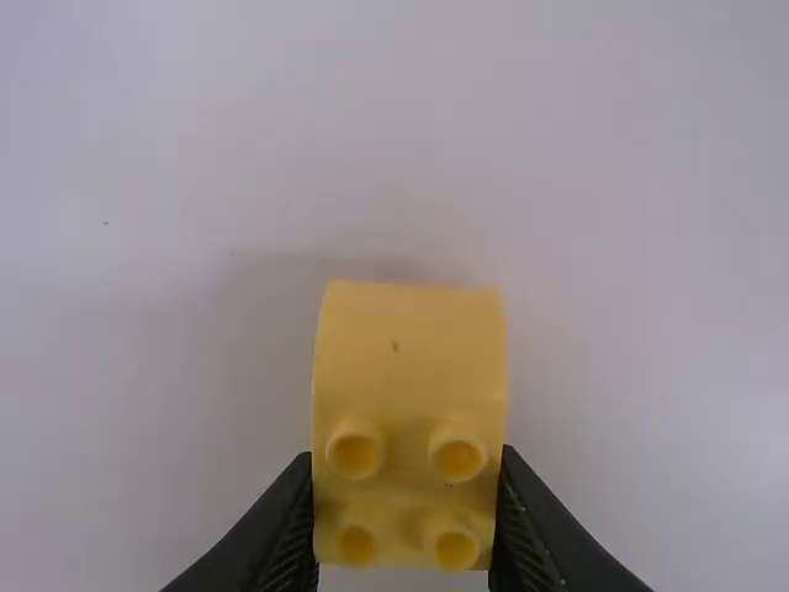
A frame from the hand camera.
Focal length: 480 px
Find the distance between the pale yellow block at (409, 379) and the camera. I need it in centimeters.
roughly 8.0cm
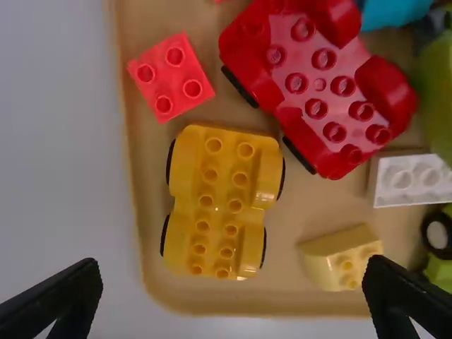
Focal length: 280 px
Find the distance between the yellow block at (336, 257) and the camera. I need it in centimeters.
roughly 17.4cm
